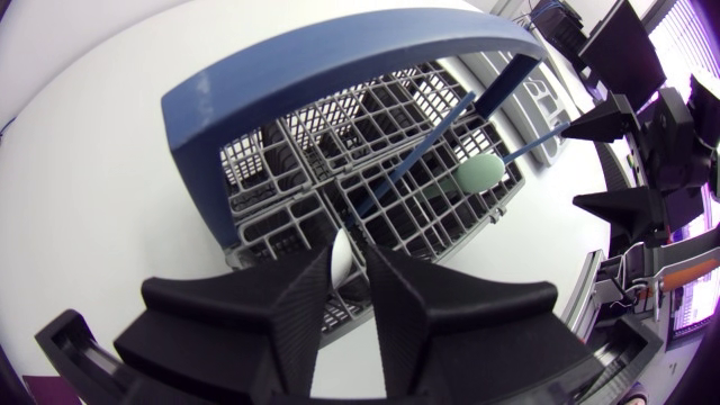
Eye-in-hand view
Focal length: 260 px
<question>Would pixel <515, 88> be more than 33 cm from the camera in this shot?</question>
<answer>No.</answer>
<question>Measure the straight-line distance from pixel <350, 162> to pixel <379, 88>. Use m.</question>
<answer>0.072 m.</answer>
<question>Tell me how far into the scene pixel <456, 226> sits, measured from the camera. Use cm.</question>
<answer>15.3 cm.</answer>
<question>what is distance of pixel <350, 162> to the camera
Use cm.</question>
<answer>14.5 cm.</answer>
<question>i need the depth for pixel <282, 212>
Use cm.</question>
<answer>12.7 cm.</answer>
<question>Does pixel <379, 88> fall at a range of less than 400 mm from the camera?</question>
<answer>Yes.</answer>
